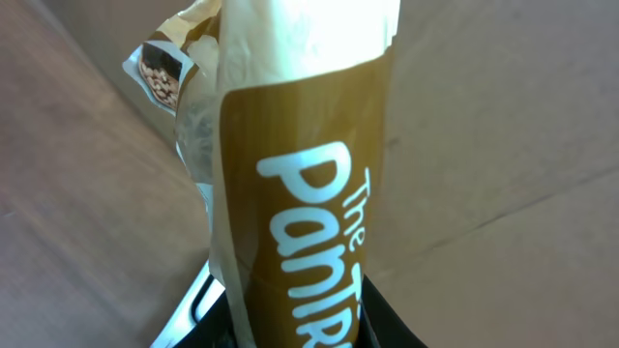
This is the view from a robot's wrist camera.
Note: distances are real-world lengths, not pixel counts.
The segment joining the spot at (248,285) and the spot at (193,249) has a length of 326mm.
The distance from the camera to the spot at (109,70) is 429mm.
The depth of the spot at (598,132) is 190mm.
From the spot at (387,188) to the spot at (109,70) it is 405mm.
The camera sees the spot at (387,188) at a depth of 287mm.
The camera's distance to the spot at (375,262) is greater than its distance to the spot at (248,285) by 274mm.
